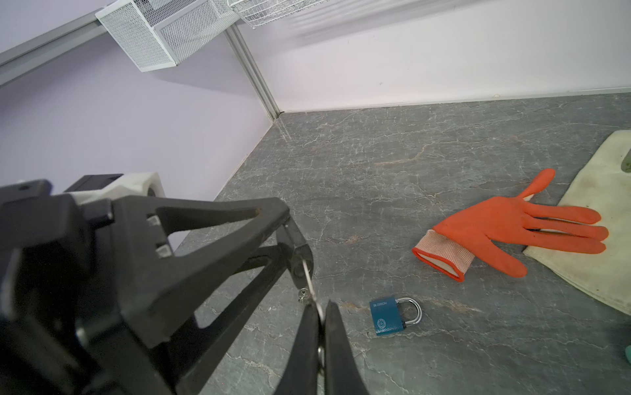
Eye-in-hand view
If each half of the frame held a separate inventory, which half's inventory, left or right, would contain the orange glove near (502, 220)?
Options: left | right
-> right
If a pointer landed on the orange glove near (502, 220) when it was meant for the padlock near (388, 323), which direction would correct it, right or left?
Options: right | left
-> left
